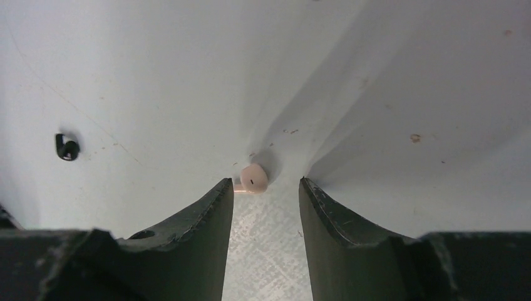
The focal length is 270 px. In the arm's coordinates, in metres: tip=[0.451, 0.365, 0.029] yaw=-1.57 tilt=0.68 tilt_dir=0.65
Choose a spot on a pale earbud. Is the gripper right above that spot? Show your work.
Pale earbud: pixel (253, 177)
Spot straight below the gripper: (274, 175)
Gap right in the picture ≈ -0.012 m
Gap up in the picture ≈ -0.002 m
Picture right, in the arm's axes = (cos(yaw), sin(yaw)) = (cos(-1.57), sin(-1.57)) = (0.001, -1.000)
Picture up, in the arm's axes = (-sin(yaw), cos(yaw)) = (1.000, 0.001)
Move = gap right × picture right + gap up × picture up = -0.012 × (0.001, -1.000) + (-0.002) × (1.000, 0.001) = (-0.002, 0.012) m
Goal = tip + move = (0.451, 0.365) + (-0.002, 0.012) = (0.449, 0.377) m
Length of the move = √((-0.002)² + 0.012²) = 0.012 m
Lined up (within 0.02 m)? 0.012 < 0.02, so yes
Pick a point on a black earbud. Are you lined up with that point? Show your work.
Black earbud: pixel (67, 148)
Spot straight below the gripper: (274, 175)
Gap right in the picture ≈ -0.200 m
Gap up in the picture ≈ -0.014 m, after correcting for the viewing angle (in raw pixels, the point is above the landing spot)
Picture right, in the arm's axes = (cos(yaw), sin(yaw)) = (cos(-1.57), sin(-1.57)) = (0.001, -1.000)
Picture up, in the arm's axes = (-sin(yaw), cos(yaw)) = (1.000, 0.001)
Move = gap right × picture right + gap up × picture up = -0.200 × (0.001, -1.000) + (-0.014) × (1.000, 0.001) = (-0.014, 0.200) m
Goal = tip + move = (0.451, 0.365) + (-0.014, 0.200) = (0.437, 0.565) m
Length of the move = √((-0.014)² + 0.200²) = 0.200 m
Lined up (within 0.02 m)? 0.200 ≥ 0.02, so no
